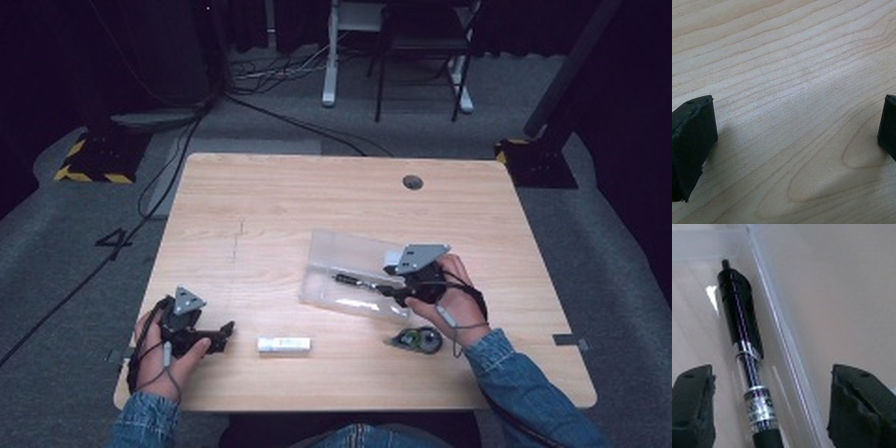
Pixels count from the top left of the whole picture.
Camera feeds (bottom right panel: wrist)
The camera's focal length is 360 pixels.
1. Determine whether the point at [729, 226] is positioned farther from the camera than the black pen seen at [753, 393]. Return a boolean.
true
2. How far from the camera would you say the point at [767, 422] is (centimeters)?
about 14.9 centimeters
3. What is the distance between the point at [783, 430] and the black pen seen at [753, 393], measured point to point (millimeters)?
about 22 millimeters
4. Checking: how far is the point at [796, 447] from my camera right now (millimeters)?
about 159 millimeters
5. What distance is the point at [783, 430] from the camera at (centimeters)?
about 16.1 centimeters
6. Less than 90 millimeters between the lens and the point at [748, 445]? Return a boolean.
false
